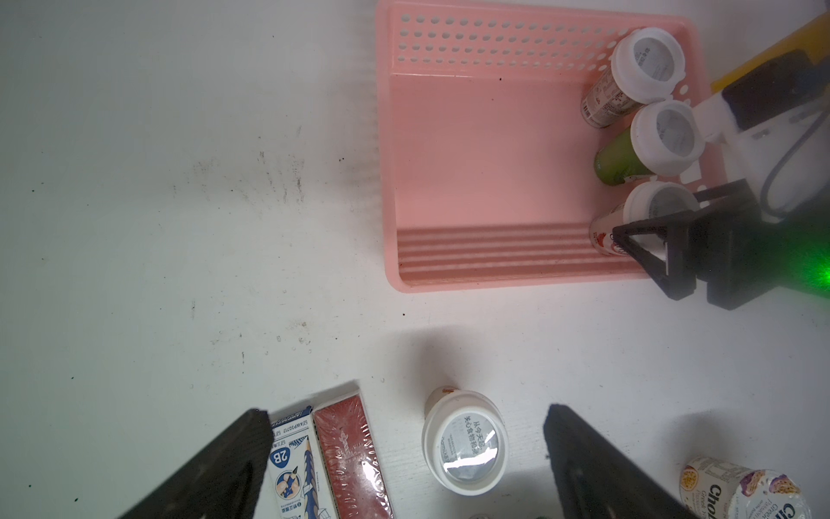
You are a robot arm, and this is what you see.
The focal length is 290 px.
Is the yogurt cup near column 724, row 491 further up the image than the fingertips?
No

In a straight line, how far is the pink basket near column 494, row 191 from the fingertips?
29.1cm

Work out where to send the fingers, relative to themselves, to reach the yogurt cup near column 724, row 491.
Right: 30.8cm, down: 23.2cm, forward: 9.4cm

